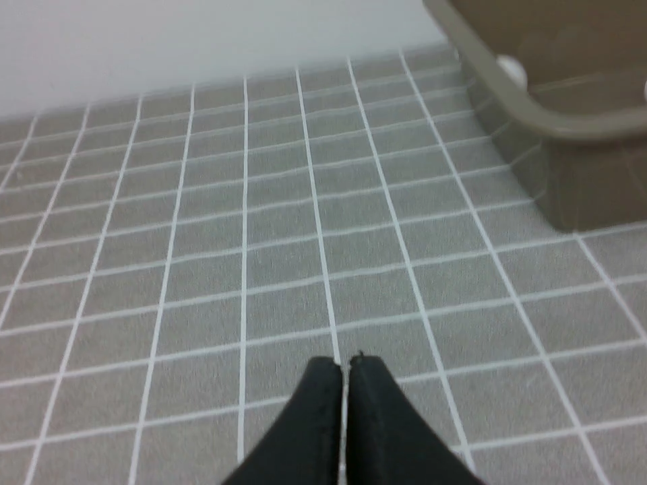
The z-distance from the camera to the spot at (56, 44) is 52.7 centimeters.
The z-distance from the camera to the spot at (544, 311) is 30.4 centimeters.
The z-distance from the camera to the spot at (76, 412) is 29.6 centimeters.
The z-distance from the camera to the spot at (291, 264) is 35.7 centimeters.
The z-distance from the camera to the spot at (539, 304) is 30.8 centimeters.
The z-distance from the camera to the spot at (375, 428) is 8.7 centimeters.
